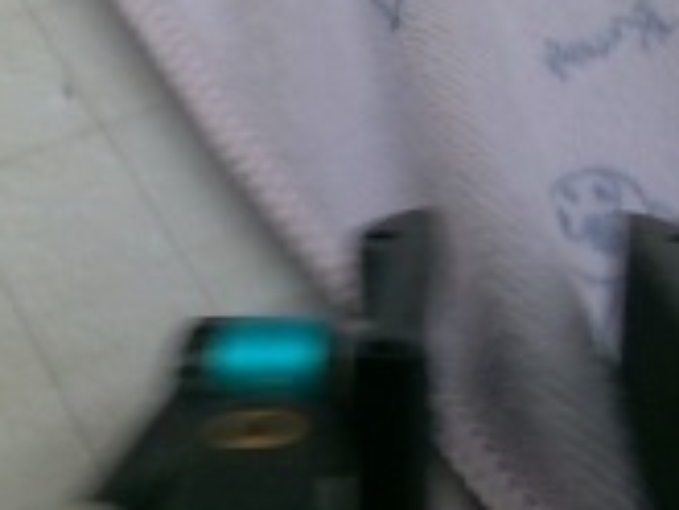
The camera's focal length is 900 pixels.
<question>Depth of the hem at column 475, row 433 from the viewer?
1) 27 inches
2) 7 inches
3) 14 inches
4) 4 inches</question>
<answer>4</answer>
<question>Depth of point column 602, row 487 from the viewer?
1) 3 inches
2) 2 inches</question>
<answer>1</answer>
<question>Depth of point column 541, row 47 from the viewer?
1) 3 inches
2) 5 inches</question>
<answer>2</answer>
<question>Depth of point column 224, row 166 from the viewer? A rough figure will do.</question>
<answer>4 inches</answer>
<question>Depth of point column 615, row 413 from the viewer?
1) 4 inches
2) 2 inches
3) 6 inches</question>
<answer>1</answer>
